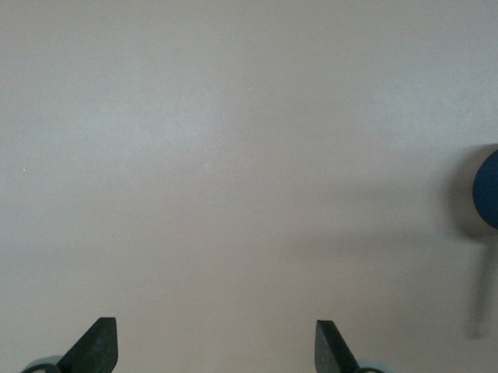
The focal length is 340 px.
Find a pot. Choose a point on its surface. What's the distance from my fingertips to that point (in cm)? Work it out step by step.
Where the fingertips would meet: pixel (216, 339), depth ~ 16.4 cm
Pot: pixel (496, 186), depth ~ 50.8 cm
Ahead = object depth - fingertip depth = 50.8 - 16.4 = 34.4 cm
Right of the fingertips ~ 40.4 cm
Down from the fingertips ~ -10.2 cm
Straight-line distance = sqrt(ahead**2 + right**2 + down**2) = sqrt(34.4**2 + 40.4**2 + (-10.2)**2) = 54.0 cm
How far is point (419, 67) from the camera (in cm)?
54.9
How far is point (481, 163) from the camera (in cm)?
56.8
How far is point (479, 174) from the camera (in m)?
0.562
